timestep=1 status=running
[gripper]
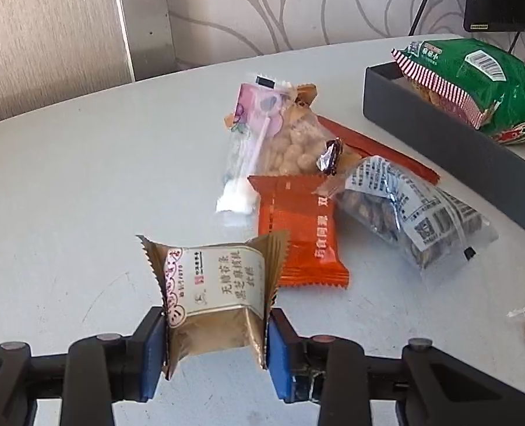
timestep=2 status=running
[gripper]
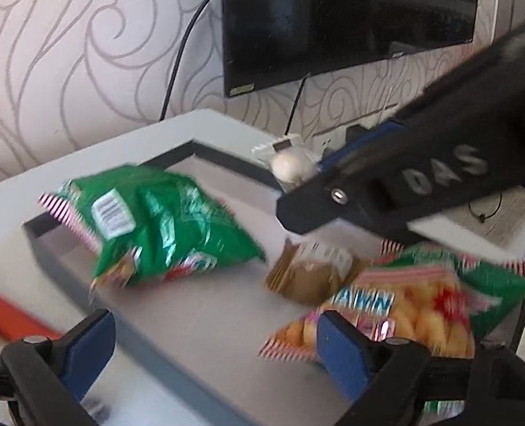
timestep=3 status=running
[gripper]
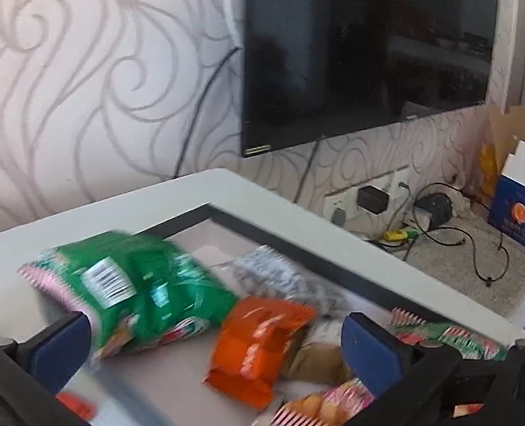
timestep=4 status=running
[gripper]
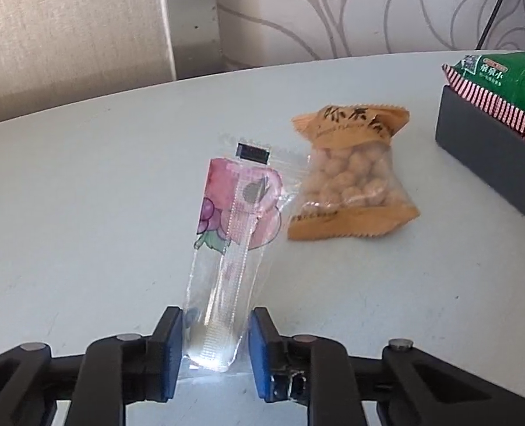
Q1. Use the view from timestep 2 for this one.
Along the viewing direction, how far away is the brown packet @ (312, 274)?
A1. 25.8 centimeters.

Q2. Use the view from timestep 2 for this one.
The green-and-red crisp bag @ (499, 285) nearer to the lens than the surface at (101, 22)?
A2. yep

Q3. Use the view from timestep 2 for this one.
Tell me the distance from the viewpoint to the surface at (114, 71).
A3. Roughly 56.1 centimeters.

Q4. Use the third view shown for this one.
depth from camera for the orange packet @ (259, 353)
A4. About 22.8 centimeters.

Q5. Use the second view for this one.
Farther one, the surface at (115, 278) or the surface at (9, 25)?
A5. The surface at (9, 25), by depth.

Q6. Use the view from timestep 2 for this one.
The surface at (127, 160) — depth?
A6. Estimated at 44.1 centimeters.

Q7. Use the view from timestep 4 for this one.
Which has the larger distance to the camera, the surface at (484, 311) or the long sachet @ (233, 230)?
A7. That would be the surface at (484, 311).

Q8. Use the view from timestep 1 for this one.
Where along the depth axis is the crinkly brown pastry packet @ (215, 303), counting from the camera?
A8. Around 14.0 centimeters.

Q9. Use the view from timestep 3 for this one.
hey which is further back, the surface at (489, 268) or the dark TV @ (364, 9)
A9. I think the surface at (489, 268).

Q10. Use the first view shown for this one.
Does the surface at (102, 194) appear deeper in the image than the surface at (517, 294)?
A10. yep

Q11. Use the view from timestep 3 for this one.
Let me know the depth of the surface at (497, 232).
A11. Approximately 118.9 centimeters.

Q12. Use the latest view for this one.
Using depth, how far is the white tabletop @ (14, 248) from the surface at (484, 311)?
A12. roughly 24.7 centimeters

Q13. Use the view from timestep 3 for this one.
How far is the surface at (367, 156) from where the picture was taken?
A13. Roughly 98.0 centimeters.

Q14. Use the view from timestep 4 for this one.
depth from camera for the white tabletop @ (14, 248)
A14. Roughly 21.9 centimeters.

